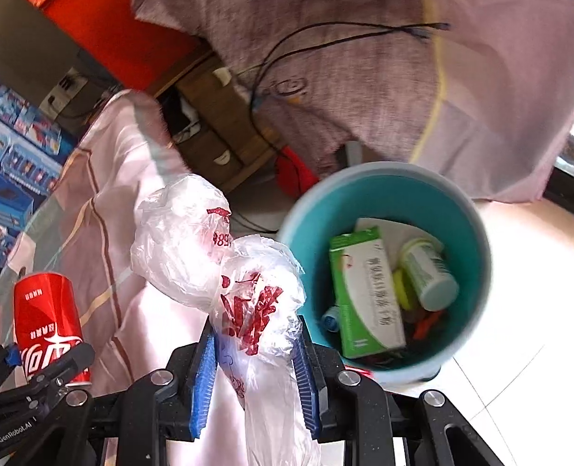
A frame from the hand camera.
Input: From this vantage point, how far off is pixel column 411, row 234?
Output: Looks like 35.9cm.
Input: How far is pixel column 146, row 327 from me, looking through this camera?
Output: Approximately 21.7cm.
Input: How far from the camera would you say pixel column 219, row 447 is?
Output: Its depth is about 16.9cm.
